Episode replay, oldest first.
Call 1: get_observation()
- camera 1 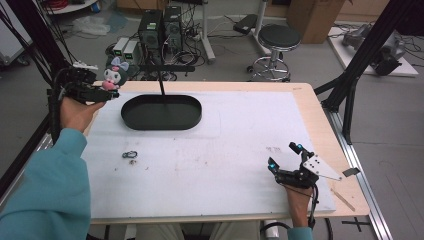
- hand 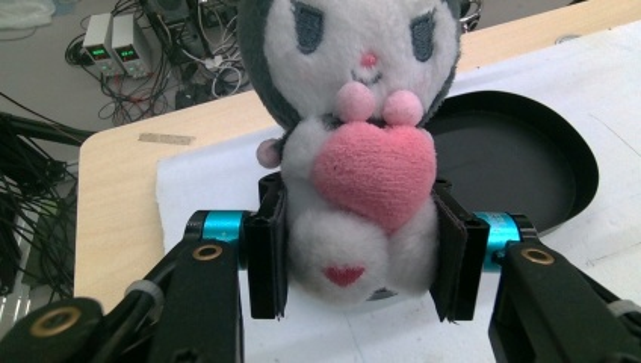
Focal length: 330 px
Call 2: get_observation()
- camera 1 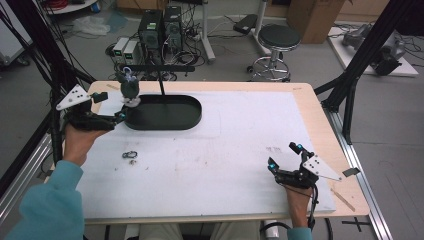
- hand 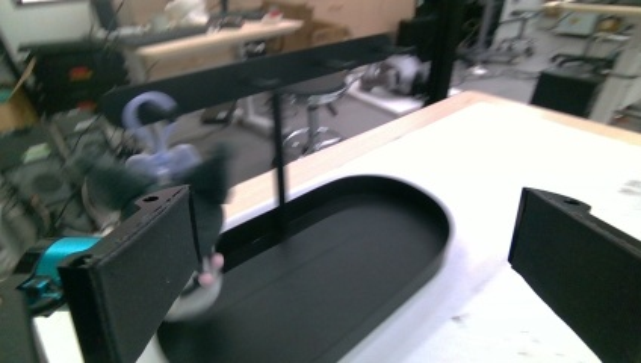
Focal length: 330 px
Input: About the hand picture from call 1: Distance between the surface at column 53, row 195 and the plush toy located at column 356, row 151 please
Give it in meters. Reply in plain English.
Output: They're about 1.195 m apart.
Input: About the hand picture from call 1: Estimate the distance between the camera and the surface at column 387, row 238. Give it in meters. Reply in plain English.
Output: Close to 0.079 m.
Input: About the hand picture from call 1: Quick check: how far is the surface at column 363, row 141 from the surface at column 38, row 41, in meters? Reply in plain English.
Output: ~2.086 m
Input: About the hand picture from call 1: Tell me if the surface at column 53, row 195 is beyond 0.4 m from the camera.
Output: yes
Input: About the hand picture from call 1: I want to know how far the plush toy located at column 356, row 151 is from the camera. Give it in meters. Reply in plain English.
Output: 0.067 m or so.
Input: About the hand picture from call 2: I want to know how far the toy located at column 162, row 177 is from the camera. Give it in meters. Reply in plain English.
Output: Around 0.218 m.
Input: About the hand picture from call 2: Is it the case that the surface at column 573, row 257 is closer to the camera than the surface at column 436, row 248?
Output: yes
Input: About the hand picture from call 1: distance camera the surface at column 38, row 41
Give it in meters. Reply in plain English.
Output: Its depth is about 1.532 m.
